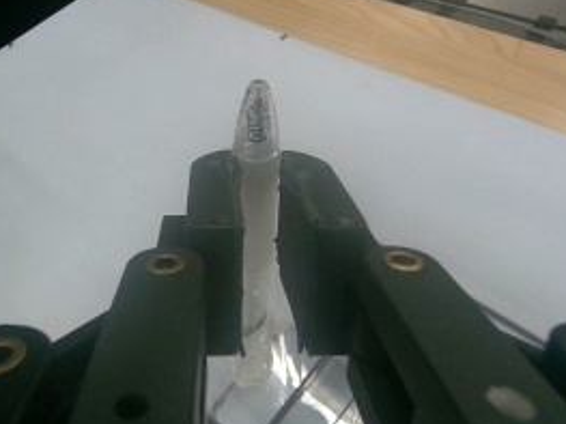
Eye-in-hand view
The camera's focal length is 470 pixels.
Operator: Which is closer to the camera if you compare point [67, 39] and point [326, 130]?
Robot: Point [326, 130]
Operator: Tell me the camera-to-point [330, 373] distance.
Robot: Around 204 millimeters
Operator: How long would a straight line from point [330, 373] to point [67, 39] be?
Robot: Around 337 millimeters
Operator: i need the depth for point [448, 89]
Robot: Around 335 millimeters
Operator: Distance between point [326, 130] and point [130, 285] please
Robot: Around 237 millimeters
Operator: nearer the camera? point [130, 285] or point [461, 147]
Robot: Point [130, 285]
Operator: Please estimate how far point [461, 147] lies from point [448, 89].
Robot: Around 77 millimeters
